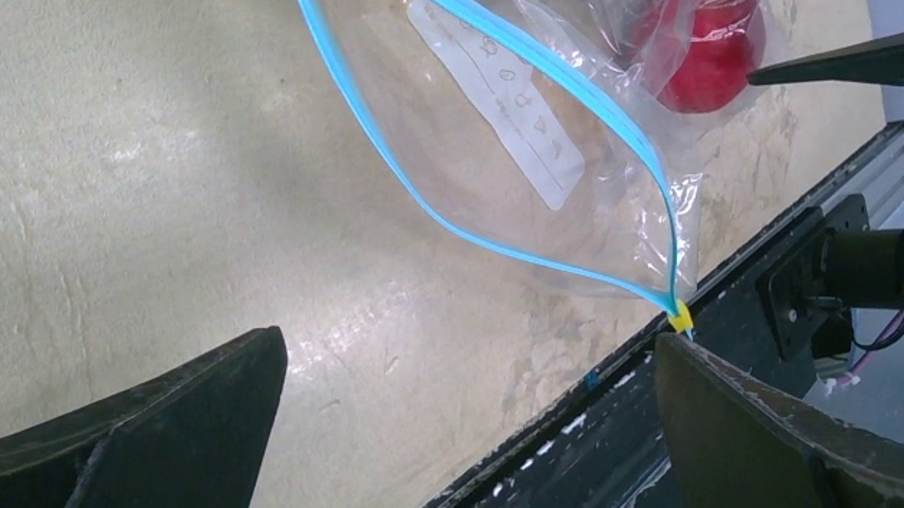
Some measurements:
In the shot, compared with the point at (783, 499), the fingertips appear higher.
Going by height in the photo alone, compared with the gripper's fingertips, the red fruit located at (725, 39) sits higher.
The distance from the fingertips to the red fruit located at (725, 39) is 9.5 inches.
